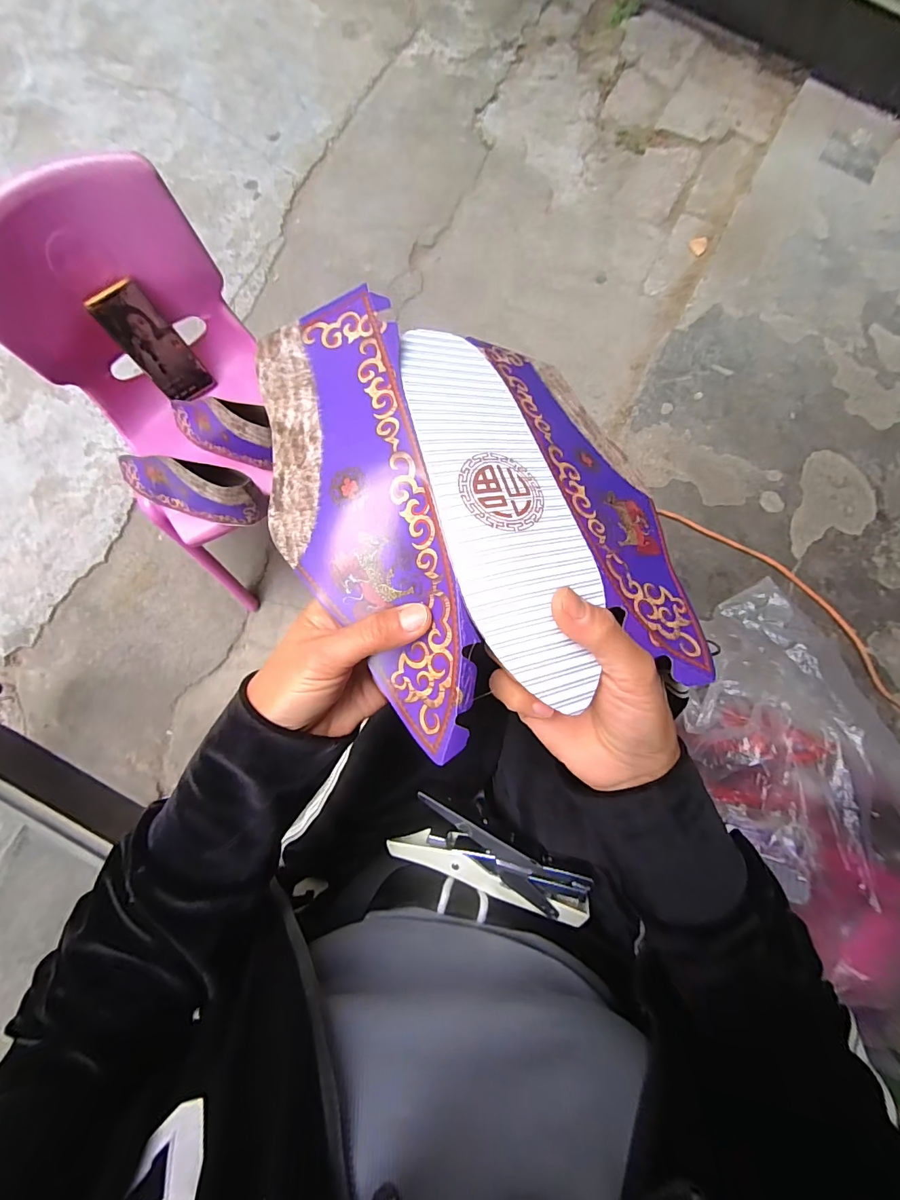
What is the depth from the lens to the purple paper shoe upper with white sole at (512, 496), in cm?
26.4
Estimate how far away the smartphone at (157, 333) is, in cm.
64.9
